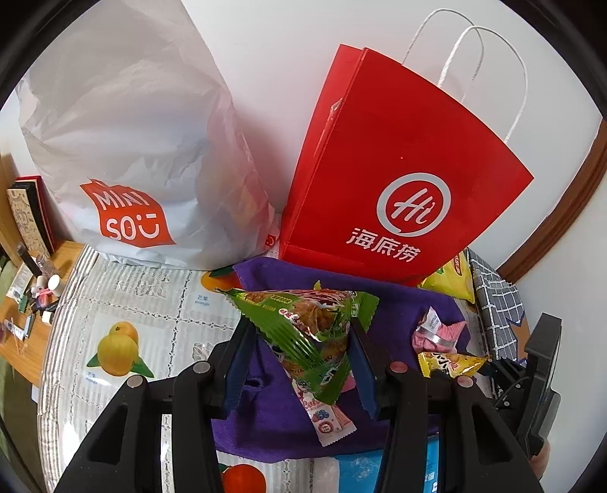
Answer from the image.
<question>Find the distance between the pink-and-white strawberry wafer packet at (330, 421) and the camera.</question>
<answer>0.179 metres</answer>
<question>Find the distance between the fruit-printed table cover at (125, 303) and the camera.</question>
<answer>0.213 metres</answer>
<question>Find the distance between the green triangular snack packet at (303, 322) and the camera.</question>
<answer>0.095 metres</answer>
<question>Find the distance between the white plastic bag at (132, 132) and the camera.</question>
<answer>0.096 metres</answer>
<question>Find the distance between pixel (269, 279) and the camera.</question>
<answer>0.268 metres</answer>
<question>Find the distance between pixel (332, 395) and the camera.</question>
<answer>0.117 metres</answer>
